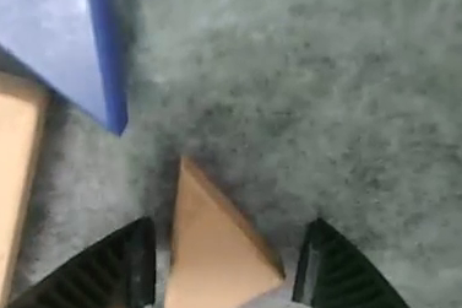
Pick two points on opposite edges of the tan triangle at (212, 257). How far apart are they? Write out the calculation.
Real size: about 2.2 cm
Edges: (173, 253), (280, 265)
Size in pixels = sqrt((280 - 173)^2 + (265 - 253)^2) = 108 px
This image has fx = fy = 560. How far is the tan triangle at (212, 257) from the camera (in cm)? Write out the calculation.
Depth = focal length * real size / size in pixels = 560 * 2.2 / 108 = 11.4 cm
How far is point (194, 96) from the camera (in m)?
0.104
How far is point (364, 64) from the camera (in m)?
0.099
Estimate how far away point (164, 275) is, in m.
0.124
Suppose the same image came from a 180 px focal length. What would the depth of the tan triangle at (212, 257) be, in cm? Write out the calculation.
Depth = focal length * real size / size in pixels = 180 * 2.2 / 108 = 3.7 cm
